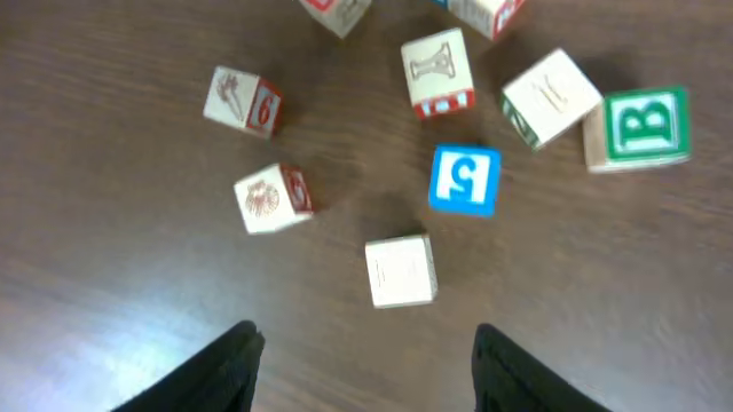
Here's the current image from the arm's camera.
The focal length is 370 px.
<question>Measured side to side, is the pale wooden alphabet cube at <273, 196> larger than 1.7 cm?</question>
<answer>yes</answer>
